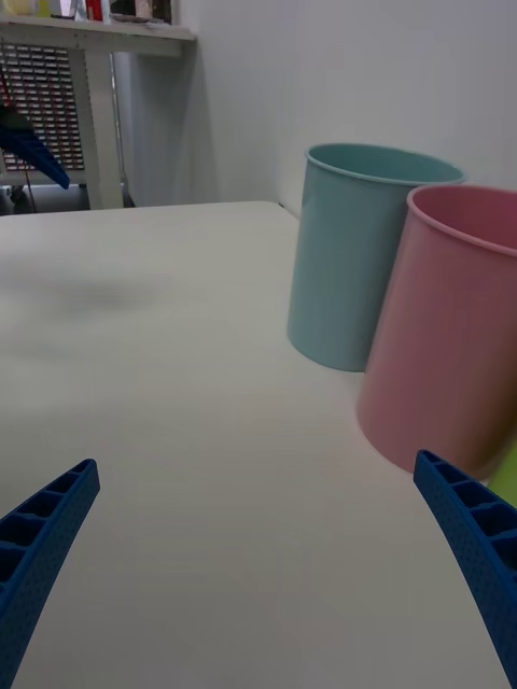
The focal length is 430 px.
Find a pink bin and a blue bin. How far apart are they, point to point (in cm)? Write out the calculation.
Pink bin: at (453, 324), depth ≈ 30.1 cm
Blue bin: at (361, 253), depth ≈ 41.2 cm
Gap across the image ≈ 8.4 cm
Depth gap = 41.2 − 30.1 = 11.1 cm
Total distance = √(gap across the image² + depth gap²) = √(8.4² + 11.1²) = 13.9 cm
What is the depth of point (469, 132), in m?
0.514
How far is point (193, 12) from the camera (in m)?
1.272
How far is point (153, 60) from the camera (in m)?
1.778
